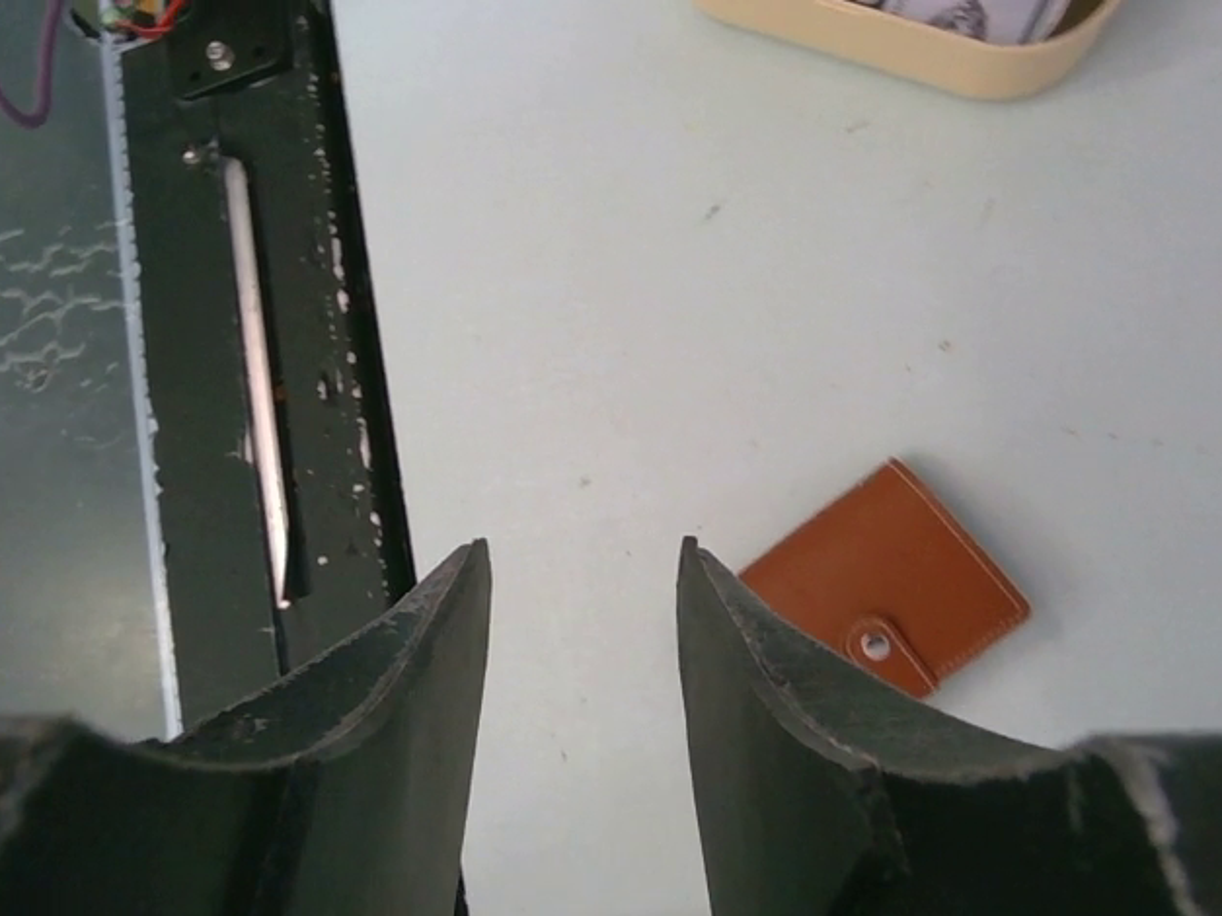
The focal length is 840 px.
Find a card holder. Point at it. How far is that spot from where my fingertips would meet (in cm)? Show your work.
Where the fingertips would meet: at (581, 563), depth ≈ 14.9 cm
Card holder: at (878, 575), depth ≈ 31.7 cm
Forward = object depth - fingertip depth = 31.7 - 14.9 = 16.8 cm
Right of the fingertips ≈ 11.0 cm
Down from the fingertips ≈ 2.4 cm
Straight-line distance = √(forward² + right² + down²) = √(16.8² + 11.0² + 2.4²) = 20.2 cm
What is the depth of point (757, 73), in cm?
37.9
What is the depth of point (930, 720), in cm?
7.7
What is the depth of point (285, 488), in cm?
41.2
